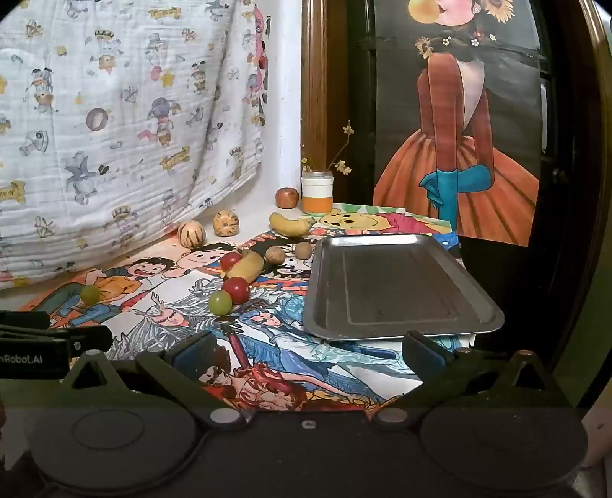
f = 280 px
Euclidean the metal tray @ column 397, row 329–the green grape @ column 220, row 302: 0.176 m
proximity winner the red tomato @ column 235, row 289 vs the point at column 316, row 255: the red tomato @ column 235, row 289
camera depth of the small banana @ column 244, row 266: 0.342 m
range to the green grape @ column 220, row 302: 0.278 m
